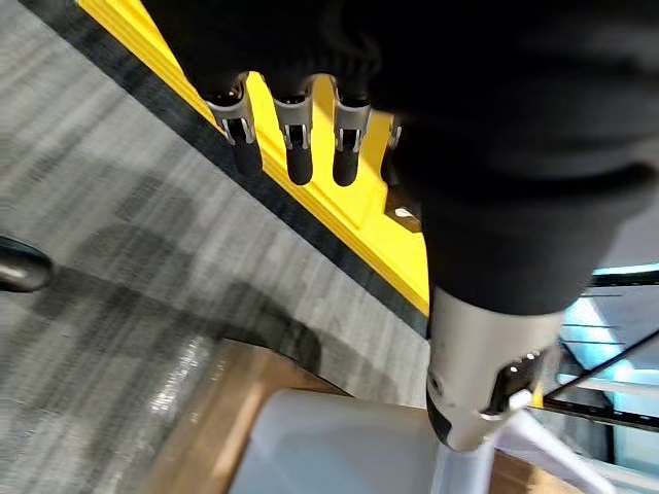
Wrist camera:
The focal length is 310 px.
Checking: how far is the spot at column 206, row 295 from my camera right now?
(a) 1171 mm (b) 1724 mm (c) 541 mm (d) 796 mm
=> c
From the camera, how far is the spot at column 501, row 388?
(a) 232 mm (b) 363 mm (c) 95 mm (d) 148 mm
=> c
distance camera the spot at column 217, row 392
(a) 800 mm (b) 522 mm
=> b
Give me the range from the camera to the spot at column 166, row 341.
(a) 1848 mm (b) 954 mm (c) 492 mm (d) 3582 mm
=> c
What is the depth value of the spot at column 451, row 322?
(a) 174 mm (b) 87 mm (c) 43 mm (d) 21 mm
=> b
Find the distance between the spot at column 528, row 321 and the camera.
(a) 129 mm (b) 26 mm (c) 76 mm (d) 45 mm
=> c
